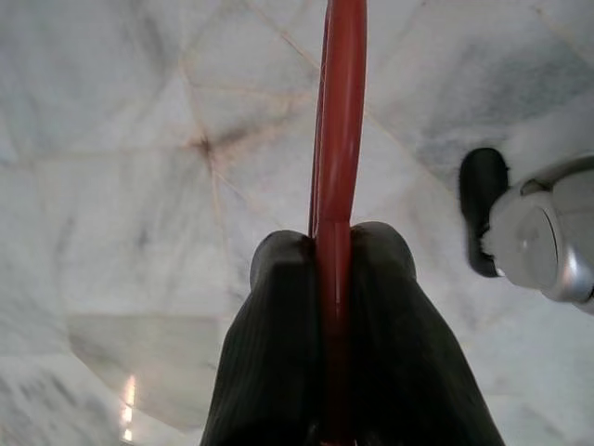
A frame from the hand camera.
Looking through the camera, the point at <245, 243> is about 26 inches away.
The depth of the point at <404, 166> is 23 inches.
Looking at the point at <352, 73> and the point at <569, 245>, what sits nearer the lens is the point at <352, 73>.
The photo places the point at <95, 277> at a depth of 31 inches.
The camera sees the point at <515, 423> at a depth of 25 inches.
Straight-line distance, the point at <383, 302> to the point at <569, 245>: 10 inches.
